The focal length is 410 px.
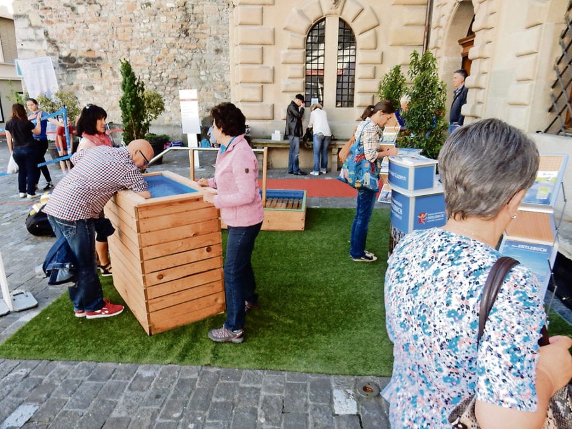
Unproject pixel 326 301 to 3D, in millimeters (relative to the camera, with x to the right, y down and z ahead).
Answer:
(435, 924, 4316)

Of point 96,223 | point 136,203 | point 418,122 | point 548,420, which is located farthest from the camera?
point 418,122

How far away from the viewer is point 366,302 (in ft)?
14.1

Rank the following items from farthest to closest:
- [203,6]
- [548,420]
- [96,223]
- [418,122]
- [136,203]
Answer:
[203,6] > [418,122] > [96,223] > [136,203] > [548,420]

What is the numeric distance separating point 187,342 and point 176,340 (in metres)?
0.10

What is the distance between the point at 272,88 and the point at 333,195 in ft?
13.8

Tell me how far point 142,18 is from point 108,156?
13.8 meters

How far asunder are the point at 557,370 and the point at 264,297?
3505 millimetres

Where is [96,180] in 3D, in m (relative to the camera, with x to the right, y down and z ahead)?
(-1.64, -0.30, 3.53)

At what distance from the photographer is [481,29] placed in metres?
7.25

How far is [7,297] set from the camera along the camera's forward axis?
4.19 meters

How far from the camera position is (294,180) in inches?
396

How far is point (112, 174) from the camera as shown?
3.55 meters

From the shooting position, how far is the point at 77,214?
3.56 meters

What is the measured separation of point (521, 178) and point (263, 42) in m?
10.6

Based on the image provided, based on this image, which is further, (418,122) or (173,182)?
(418,122)

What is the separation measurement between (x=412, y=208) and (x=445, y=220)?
56cm

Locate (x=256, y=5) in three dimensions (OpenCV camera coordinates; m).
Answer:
(-0.76, -5.41, 10.52)

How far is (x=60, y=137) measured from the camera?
978 cm

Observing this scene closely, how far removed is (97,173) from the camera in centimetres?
351

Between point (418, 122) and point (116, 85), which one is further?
point (116, 85)

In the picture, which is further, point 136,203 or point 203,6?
point 203,6

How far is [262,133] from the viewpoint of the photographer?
11438 mm
